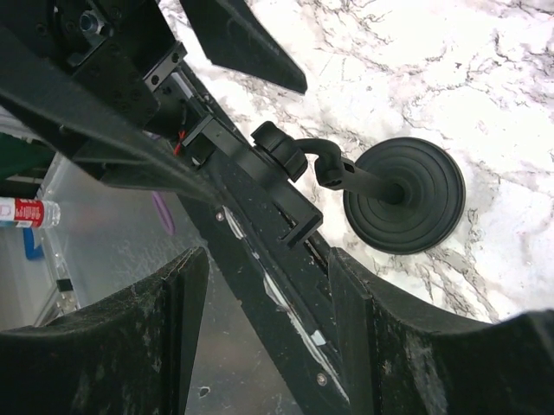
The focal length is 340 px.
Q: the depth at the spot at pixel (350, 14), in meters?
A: 0.376
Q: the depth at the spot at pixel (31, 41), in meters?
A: 0.151
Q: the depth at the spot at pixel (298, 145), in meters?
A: 0.166
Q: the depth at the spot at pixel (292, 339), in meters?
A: 0.388
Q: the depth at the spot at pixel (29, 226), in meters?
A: 0.749
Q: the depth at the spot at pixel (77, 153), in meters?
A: 0.169
